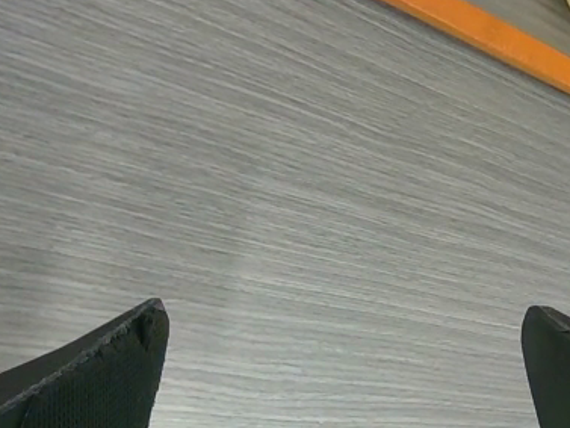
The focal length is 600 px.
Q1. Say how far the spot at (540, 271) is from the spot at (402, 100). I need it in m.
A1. 0.151 metres

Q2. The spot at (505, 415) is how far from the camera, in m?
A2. 0.361 metres

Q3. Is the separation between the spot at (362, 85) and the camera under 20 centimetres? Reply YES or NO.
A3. NO

